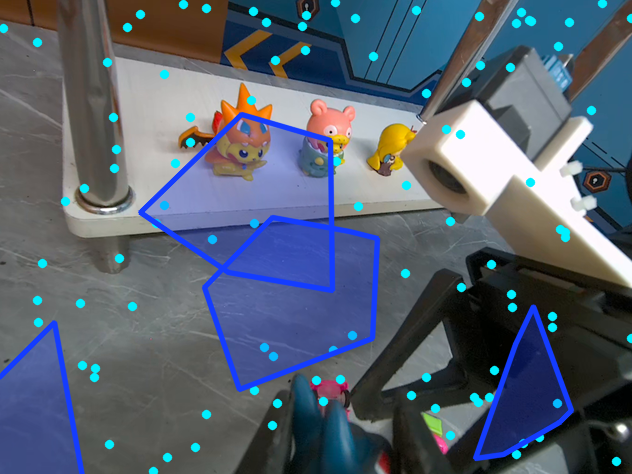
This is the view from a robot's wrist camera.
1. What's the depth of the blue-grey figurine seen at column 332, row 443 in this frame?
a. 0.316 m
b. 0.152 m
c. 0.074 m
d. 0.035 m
c
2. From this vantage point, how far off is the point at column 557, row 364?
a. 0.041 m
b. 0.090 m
b
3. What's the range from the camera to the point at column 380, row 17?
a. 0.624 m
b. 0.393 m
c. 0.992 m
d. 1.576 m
a
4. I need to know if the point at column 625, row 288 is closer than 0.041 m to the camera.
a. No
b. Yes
a
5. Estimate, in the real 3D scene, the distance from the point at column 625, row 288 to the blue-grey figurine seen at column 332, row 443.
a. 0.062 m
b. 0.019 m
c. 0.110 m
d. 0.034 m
c
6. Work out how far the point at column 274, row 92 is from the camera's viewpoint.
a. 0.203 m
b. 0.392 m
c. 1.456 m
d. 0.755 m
b
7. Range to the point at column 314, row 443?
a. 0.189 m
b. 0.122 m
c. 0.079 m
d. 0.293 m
c
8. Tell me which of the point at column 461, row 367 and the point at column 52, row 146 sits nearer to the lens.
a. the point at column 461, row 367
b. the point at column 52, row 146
a
